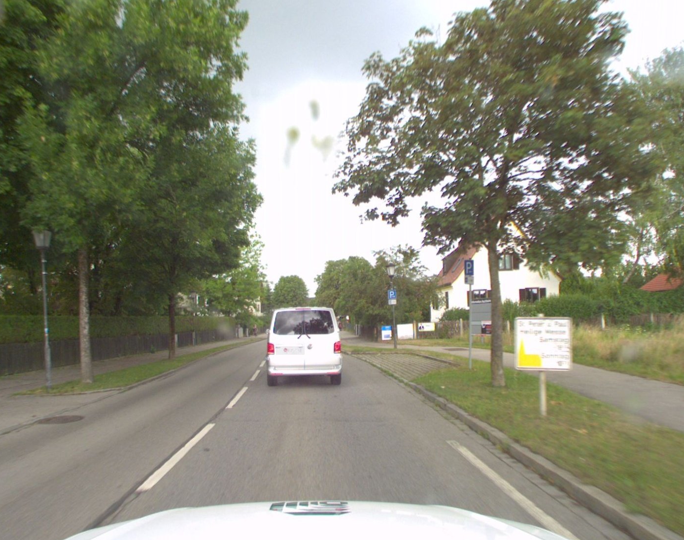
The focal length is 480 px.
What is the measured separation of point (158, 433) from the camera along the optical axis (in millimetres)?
6618

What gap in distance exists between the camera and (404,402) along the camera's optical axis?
903 cm

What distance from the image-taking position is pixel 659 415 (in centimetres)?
736

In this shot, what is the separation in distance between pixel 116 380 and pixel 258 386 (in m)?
4.76

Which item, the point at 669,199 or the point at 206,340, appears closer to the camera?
the point at 669,199

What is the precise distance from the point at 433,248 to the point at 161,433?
7.91 metres

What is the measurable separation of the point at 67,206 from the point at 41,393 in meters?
5.09

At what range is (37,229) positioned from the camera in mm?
10670

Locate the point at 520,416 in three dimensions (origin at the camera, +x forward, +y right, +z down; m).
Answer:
(6.86, 2.50, 2.08)

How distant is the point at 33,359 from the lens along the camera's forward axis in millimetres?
15969

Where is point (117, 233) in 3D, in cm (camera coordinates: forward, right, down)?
(2009, -975, -153)

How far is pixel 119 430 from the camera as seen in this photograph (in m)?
6.89

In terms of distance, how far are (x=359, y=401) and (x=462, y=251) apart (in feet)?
15.1

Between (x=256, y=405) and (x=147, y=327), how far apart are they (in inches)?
791

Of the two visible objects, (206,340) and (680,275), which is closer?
(680,275)

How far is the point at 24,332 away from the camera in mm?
15632

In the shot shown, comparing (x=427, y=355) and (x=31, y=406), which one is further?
(x=427, y=355)

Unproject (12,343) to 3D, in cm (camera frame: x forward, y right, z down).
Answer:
(1504, -1116, 244)

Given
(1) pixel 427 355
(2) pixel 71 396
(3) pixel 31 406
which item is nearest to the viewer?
(3) pixel 31 406

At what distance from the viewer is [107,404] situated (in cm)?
960

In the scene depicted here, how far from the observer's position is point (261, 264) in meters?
53.0

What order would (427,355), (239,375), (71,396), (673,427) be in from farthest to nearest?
(427,355)
(239,375)
(71,396)
(673,427)

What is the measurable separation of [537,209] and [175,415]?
8.72 metres
